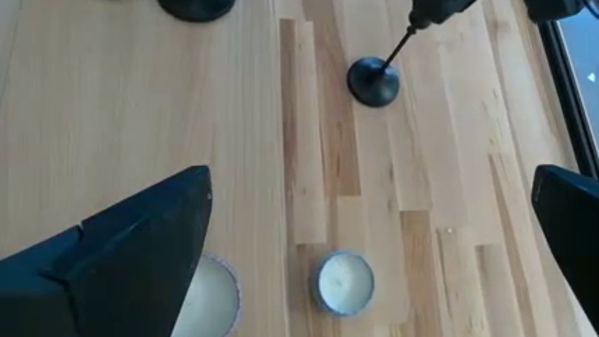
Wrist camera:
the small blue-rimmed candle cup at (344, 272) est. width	6.4 cm
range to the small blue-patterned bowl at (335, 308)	43.8 cm
